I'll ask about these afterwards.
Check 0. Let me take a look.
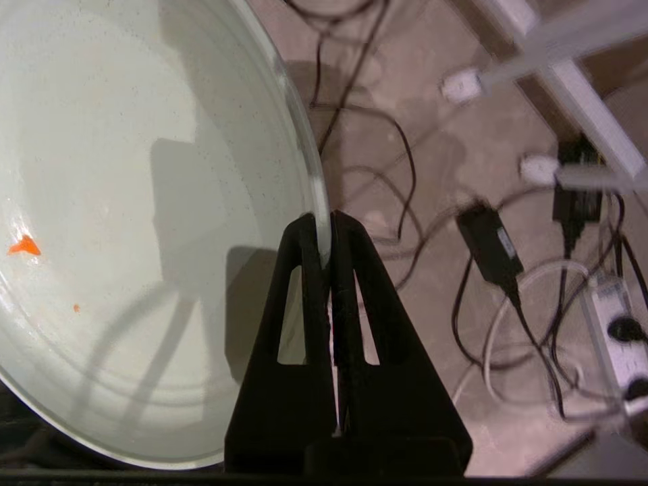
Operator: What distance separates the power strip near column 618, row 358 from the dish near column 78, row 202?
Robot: 81.7 cm
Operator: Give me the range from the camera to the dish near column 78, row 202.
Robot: 18.6 cm
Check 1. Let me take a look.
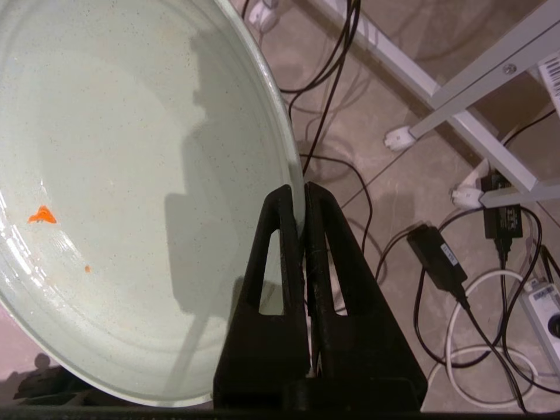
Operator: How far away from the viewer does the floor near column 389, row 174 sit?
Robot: 71.7 cm
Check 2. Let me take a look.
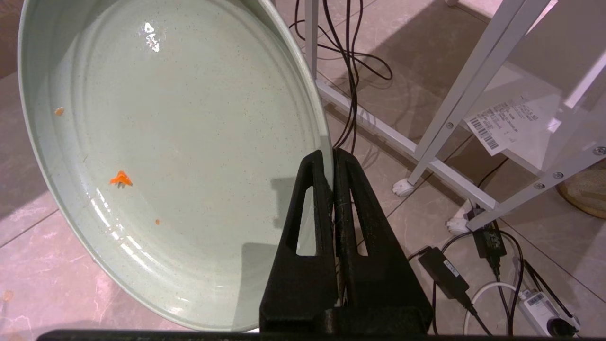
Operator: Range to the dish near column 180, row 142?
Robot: 18.2 cm
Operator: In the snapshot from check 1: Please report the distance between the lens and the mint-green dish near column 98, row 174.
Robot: 18.2 cm
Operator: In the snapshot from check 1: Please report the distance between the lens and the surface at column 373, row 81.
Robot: 72.9 cm
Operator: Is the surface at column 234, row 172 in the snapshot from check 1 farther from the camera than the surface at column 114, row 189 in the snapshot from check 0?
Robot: No
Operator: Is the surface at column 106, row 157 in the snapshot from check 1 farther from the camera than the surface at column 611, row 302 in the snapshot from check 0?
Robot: No
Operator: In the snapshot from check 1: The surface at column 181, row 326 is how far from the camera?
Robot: 18.5 cm
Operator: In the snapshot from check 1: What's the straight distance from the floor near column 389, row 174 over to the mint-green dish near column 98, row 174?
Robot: 61.3 cm
